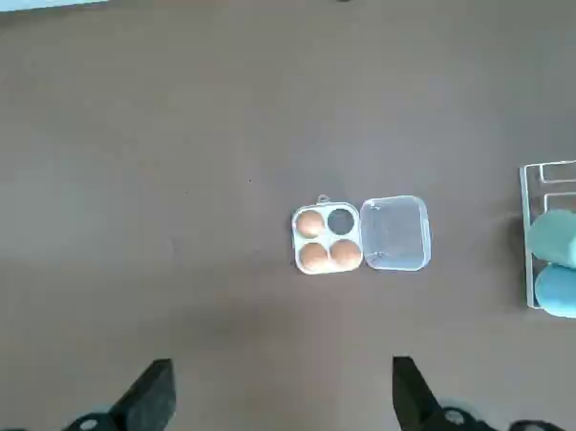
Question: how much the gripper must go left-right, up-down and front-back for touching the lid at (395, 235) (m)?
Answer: 0.140 m to the right / 0.002 m up / 0.401 m forward

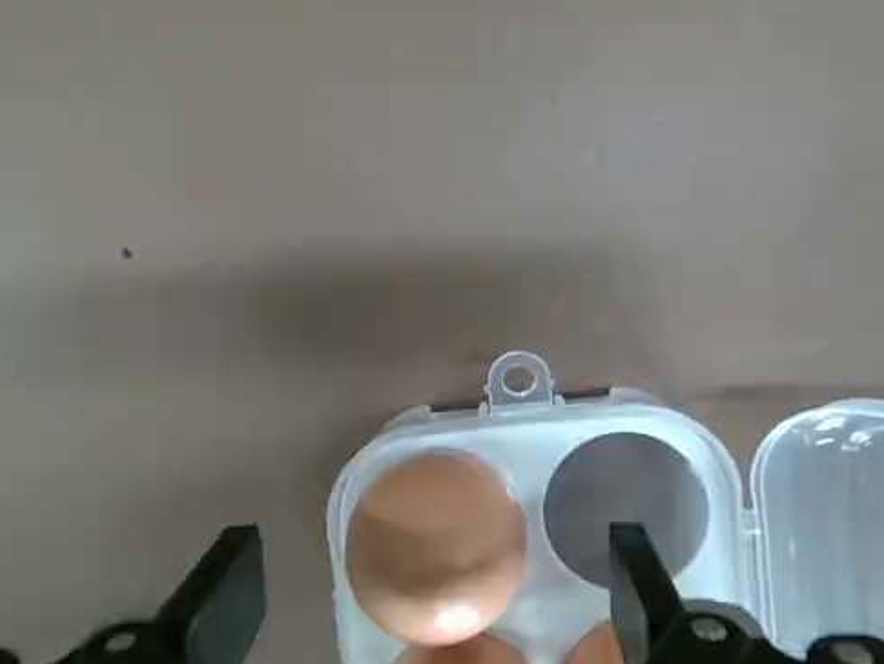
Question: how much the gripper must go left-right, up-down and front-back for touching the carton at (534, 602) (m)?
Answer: 0.023 m to the right / 0.029 m down / 0.023 m forward

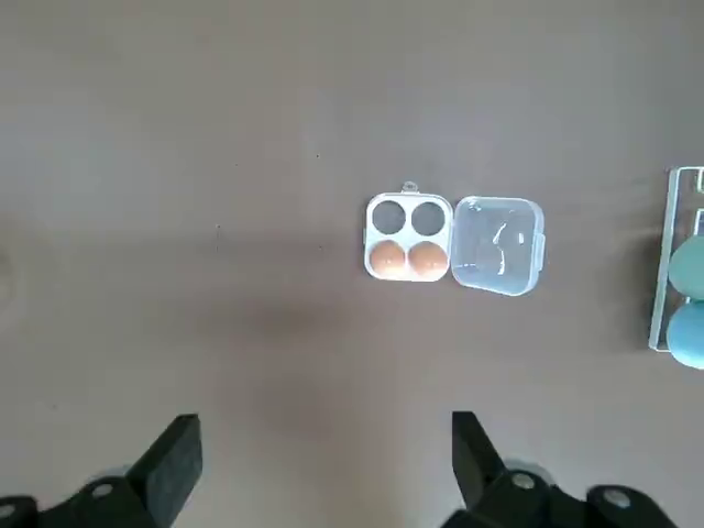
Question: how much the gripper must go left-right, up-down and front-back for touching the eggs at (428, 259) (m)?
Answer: 0.096 m to the right / 0.022 m up / 0.355 m forward

